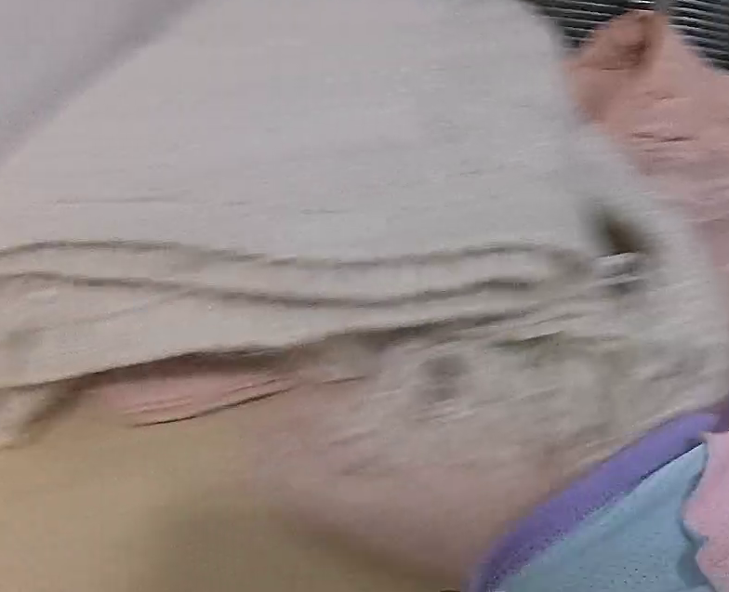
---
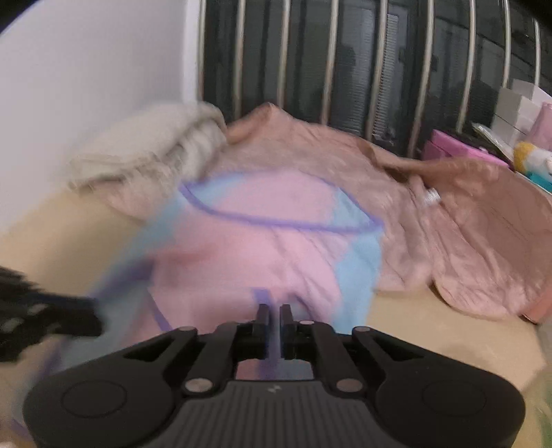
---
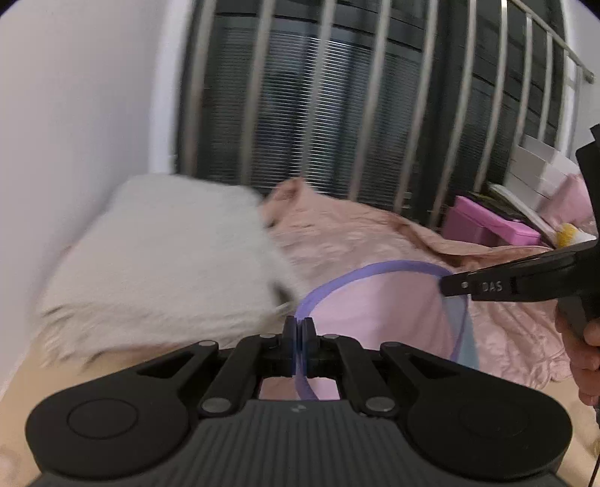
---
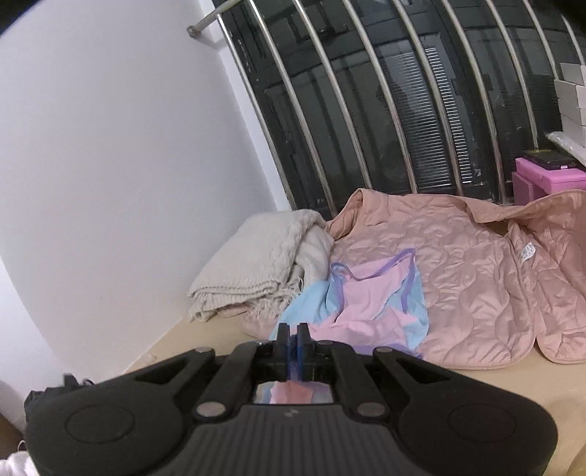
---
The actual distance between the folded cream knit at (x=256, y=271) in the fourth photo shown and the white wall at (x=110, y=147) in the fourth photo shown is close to forty-six centimetres.
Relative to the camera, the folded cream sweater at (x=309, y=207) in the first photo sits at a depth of twenty-four centimetres.
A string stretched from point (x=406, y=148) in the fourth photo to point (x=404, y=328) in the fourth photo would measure fifty-two centimetres.
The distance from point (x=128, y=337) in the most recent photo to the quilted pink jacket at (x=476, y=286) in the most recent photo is sixty-nine centimetres.
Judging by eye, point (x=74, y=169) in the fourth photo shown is forty-two centimetres from the camera.
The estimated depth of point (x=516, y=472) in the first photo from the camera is twenty-one centimetres.
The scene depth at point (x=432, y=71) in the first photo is twenty-nine centimetres.
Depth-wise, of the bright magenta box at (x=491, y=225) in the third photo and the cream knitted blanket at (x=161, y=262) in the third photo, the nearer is the cream knitted blanket.
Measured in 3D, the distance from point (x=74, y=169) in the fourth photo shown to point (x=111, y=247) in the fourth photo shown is twenty centimetres.
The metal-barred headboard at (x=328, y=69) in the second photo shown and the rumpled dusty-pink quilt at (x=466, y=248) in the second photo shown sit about fifty-eight centimetres from each other.
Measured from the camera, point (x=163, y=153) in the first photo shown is twenty-seven centimetres away.
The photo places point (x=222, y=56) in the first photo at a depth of thirty-two centimetres.
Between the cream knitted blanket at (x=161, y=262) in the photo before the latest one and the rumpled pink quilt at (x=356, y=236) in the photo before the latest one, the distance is forty-four centimetres.
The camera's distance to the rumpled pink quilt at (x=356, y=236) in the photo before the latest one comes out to sixty-two centimetres.
